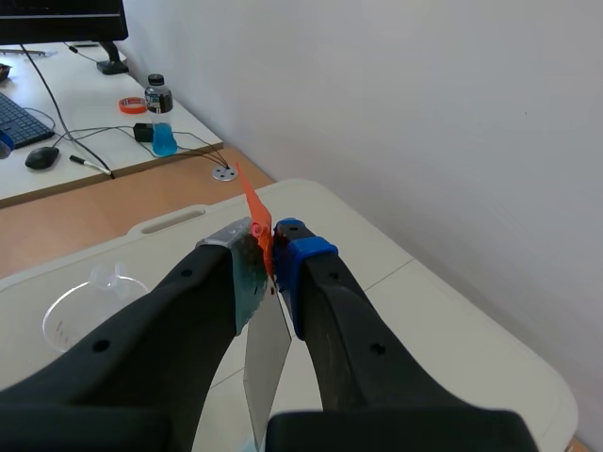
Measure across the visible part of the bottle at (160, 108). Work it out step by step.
True size ≈ 22.3 cm
Edges: (155, 73), (167, 155)
Size in the image = √((167 - 155)² + (155 - 73)²) = 83 px
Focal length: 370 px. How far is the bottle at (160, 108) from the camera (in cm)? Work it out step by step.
Depth = focal length × true size / size in the image = 370 × 22.3 / 83 = 99.4 cm
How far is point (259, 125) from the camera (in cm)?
100.7
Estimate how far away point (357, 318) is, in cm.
7.4
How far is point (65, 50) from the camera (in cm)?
152.5
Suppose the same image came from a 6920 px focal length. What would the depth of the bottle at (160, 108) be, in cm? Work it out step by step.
Depth = focal length × true size / size in the image = 6920 × 22.3 / 83 = 1859.2 cm
